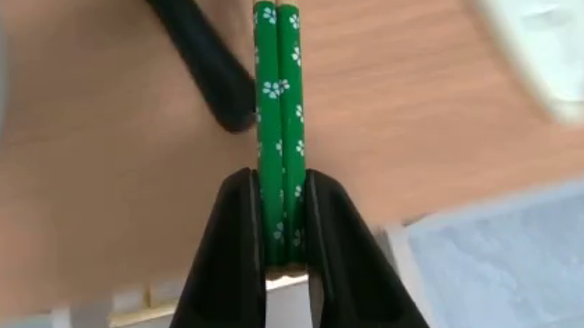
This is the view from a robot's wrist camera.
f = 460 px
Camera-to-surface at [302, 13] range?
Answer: Approx. 22.5cm
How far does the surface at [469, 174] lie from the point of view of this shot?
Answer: Approx. 20.5cm
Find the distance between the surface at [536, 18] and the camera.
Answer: Approx. 22.6cm
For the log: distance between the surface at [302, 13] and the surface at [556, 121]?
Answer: Approx. 12.5cm
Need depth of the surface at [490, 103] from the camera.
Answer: Approx. 21.4cm
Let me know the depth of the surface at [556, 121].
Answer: Approx. 21.7cm
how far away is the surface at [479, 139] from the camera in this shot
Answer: Approx. 20.9cm
